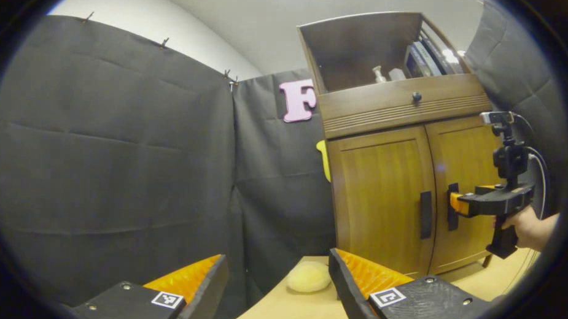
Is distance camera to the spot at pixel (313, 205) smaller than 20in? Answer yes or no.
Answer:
no
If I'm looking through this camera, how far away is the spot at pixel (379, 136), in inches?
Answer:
21in
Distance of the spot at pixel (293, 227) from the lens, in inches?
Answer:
46in
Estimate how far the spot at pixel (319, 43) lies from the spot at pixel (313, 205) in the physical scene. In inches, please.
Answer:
42in
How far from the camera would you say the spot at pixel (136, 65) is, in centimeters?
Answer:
74cm
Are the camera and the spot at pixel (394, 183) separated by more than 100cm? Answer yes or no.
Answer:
no
